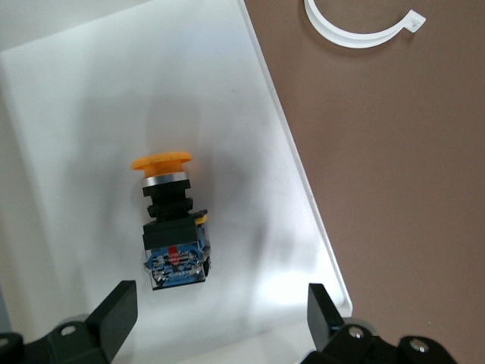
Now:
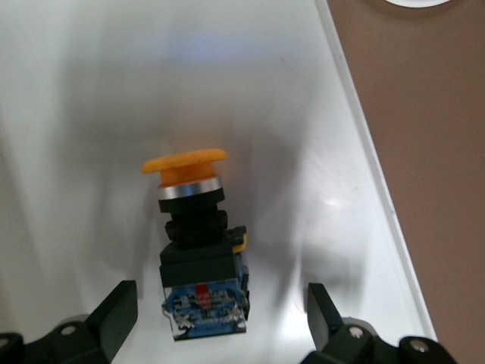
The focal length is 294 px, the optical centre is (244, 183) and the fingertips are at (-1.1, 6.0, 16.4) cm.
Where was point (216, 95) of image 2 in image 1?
[186, 115]
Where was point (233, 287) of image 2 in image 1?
[195, 248]
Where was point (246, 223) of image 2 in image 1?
[208, 207]
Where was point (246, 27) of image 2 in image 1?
[208, 68]
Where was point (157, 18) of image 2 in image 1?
[147, 68]
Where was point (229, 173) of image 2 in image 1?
[195, 171]
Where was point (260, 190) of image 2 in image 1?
[218, 183]
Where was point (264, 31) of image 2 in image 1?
[220, 71]
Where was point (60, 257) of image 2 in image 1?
[64, 238]
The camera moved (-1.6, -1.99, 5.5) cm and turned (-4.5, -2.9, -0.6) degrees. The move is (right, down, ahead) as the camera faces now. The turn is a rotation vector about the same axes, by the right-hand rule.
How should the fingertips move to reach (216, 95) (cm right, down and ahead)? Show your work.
Same point in image 1: (186, 115)
Lens distortion: small
With the camera's turn undone = (186, 115) rotated by (4.5, 2.9, 0.6) degrees = (201, 90)
Parallax in x = 201 - 216 = -15 px
Pixels from centre = 201 - 244 = -43 px
Depth = (focal length * move right - pixels from centre * move ahead) / parallax = (294 * (-1.6) - (-43) * 5.5) / (-15) = (-470.4 - (-236.5)) / (-15) = -233.9 / (-15) = 15.6 cm
Right of the camera = (x - centre x) * depth / focal length = (216 - 244) * 15.6 / 294 = -1.5 cm
Down from the camera = (y - centre y) * depth / focal length = (95 - 183) * 15.6 / 294 = -4.7 cm
From the fingertips = (right, down, depth) - fingertips = (-1.5, -4.7, 15.6) - (-1.1, 6.0, 16.4) = (-0.4, -10.7, -0.8) cm
Between the fingers? no
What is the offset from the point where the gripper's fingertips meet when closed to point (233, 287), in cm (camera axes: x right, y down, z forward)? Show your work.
Same point in image 1: (195, 248)
Lens distortion: small
With the camera's turn undone = (195, 248) rotated by (4.5, 2.9, 0.6) degrees = (210, 223)
Parallax in y = 223 - 287 = -64 px
Pixels from centre = 223 - 183 = 40 px
Depth = (focal length * move down - pixels from centre * move ahead) / parallax = (294 * (-1.99) - 40 * 5.5) / (-64) = (-585.06 - 220) / (-64) = -805.06 / (-64) = 12.6 cm
Right of the camera = (x - centre x) * depth / focal length = (233 - 244) * 12.6 / 294 = -0.5 cm
Down from the camera = (y - centre y) * depth / focal length = (287 - 183) * 12.6 / 294 = 4.5 cm
From the fingertips = (right, down, depth) - fingertips = (-0.5, 4.5, 12.6) - (-1.1, 6.0, 16.4) = (0.6, -1.5, -3.8) cm
Between the fingers? no
